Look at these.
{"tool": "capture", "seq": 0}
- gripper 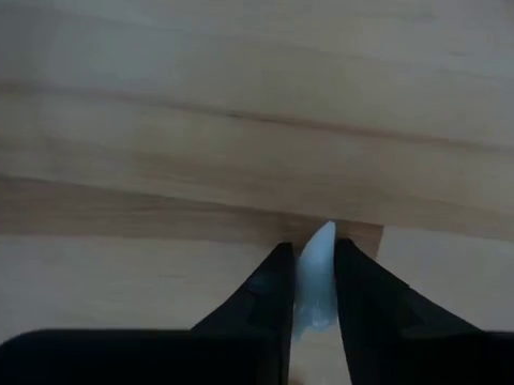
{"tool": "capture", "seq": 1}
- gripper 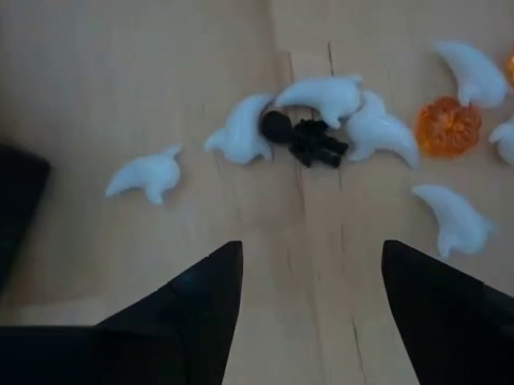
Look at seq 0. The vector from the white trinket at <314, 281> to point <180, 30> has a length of 77 millimetres.
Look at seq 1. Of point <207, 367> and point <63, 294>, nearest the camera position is point <207, 367>.
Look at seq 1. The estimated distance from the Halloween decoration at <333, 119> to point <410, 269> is 63 millimetres.
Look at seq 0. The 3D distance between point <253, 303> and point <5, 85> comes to 91 millimetres.
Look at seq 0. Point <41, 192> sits 111 millimetres from the camera.
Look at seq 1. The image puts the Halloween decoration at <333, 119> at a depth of 127 millimetres.
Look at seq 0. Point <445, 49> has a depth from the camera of 85 millimetres.
